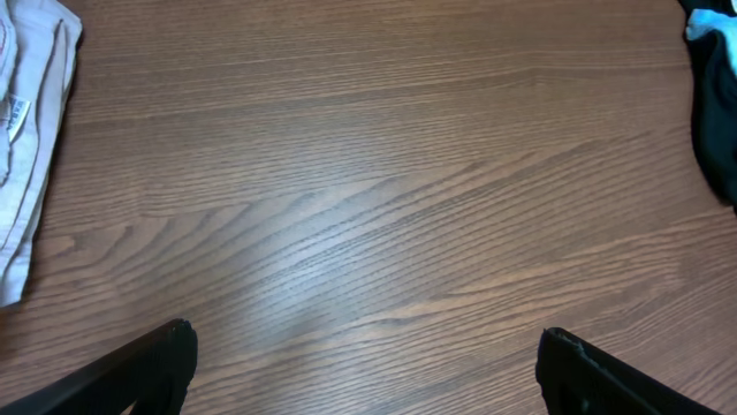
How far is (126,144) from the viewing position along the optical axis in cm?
30.6

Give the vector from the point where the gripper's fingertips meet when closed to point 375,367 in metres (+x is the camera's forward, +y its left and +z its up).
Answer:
(0.226, -0.006, -0.103)

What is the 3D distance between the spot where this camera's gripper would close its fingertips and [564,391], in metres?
0.047

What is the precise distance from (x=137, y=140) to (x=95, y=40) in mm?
96

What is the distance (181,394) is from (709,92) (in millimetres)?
697

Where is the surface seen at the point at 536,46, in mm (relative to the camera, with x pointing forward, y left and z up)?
(461, -206, 201)

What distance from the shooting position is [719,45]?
0.528 meters

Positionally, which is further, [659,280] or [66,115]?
[659,280]

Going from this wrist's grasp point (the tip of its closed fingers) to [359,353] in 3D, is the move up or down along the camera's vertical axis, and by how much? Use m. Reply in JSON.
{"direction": "down", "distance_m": 0.090}

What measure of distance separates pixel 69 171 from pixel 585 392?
358 mm

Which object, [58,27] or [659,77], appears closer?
[58,27]

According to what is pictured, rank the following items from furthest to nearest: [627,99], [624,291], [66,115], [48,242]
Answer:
[627,99] > [624,291] > [66,115] > [48,242]

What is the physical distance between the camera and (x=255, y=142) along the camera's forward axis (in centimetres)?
33.6

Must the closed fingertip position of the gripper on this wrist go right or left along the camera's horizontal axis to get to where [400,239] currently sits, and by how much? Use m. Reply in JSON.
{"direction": "right", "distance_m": 0.029}

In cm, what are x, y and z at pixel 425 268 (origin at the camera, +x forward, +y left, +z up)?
(35.5, -5.2, -5.6)

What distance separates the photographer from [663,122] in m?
0.495

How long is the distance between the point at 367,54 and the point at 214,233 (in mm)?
235

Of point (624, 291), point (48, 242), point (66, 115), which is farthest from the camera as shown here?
point (624, 291)

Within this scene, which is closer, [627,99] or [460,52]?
[460,52]

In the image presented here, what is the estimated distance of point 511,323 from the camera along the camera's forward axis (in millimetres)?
367

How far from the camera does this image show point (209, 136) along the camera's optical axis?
1.069ft

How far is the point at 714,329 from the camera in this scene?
438 mm

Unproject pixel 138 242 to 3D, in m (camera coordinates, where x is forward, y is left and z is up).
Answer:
(0.292, 0.182, -0.027)

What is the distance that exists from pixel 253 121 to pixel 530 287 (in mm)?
316

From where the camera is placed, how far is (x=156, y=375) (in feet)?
0.257

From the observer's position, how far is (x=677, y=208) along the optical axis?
46.7 centimetres

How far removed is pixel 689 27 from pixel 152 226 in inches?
29.28
